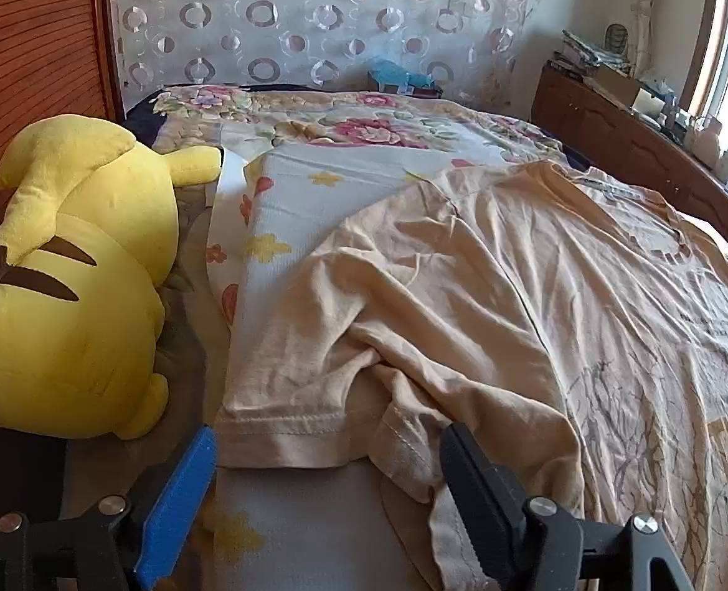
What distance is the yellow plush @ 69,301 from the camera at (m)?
0.254

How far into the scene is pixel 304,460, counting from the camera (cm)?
12.0

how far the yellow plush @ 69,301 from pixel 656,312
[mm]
465

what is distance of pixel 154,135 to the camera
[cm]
75.8

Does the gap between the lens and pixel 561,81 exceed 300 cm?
no

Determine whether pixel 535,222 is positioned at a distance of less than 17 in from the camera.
yes

